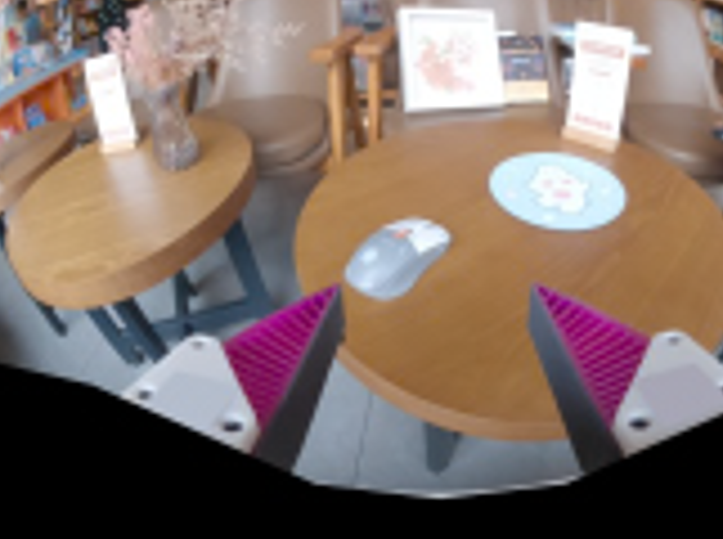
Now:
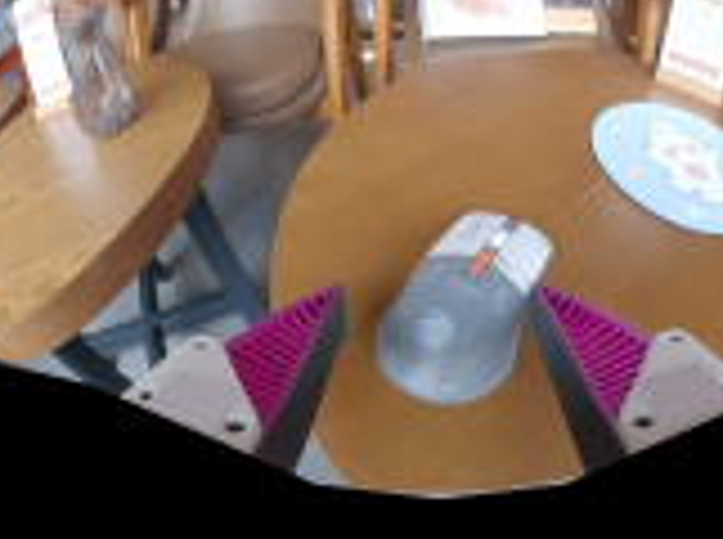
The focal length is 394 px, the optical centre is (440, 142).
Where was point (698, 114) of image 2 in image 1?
[586, 159]
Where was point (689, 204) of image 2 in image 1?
[546, 212]
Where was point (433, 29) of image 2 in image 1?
[412, 103]
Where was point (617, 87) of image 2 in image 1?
[527, 142]
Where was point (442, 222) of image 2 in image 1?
[386, 218]
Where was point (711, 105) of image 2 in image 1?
[604, 151]
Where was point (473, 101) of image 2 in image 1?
[420, 155]
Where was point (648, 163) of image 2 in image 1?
[526, 190]
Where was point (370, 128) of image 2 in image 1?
[354, 170]
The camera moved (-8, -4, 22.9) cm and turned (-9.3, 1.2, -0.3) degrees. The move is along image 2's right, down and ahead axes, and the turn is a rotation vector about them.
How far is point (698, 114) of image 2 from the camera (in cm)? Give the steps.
In image 1: (586, 159)
Lens distortion: too large to triangulate
Estimated depth ≈ 40.1 cm
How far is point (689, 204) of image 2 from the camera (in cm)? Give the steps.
In image 1: (546, 212)
Lens distortion: too large to triangulate
Estimated depth ≈ 27.7 cm
